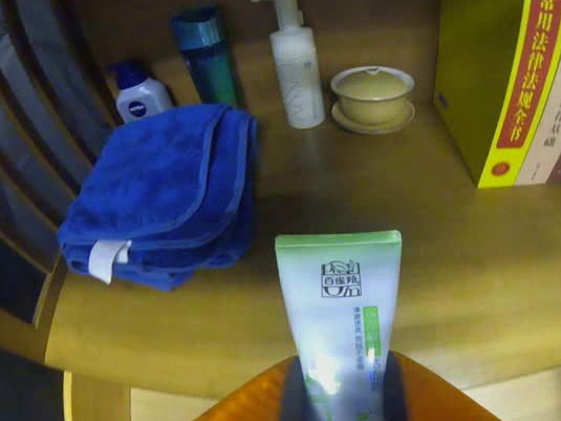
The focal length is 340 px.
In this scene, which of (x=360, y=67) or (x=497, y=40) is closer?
(x=497, y=40)

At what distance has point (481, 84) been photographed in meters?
0.24

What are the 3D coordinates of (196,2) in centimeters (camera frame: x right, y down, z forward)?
(-10.7, -26.5, 31.0)

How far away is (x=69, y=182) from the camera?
1.131 ft

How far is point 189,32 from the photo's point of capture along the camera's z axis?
0.969ft

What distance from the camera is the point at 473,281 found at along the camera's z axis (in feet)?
0.75

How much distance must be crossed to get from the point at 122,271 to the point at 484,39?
0.38m

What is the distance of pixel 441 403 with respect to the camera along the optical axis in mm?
81

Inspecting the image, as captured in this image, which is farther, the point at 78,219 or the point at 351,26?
the point at 351,26

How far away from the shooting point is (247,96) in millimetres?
415

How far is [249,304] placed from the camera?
0.26 metres

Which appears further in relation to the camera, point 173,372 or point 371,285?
point 173,372

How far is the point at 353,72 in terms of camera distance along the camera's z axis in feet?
1.14

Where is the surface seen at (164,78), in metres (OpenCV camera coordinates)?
(-0.156, -0.193, 0.395)

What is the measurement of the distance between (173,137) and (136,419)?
1.185ft

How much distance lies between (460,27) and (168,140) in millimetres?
299

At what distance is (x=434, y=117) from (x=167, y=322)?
0.38 m
